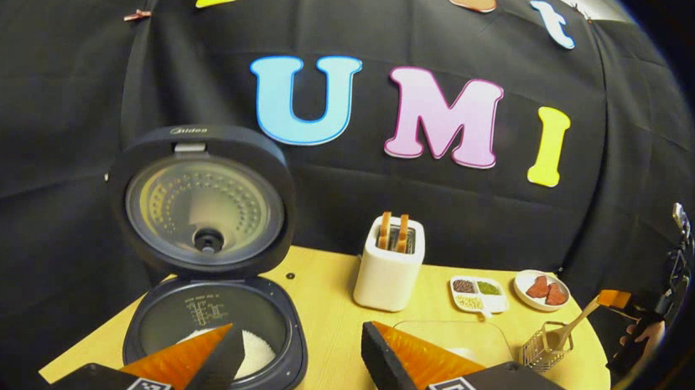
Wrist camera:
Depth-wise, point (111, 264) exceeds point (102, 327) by 14.2 inches.
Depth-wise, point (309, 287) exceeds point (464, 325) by 4.6 inches.
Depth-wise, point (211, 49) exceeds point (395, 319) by 6.6 inches.
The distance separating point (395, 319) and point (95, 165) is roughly 41.1 inches.
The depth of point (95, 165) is 23.4 inches.
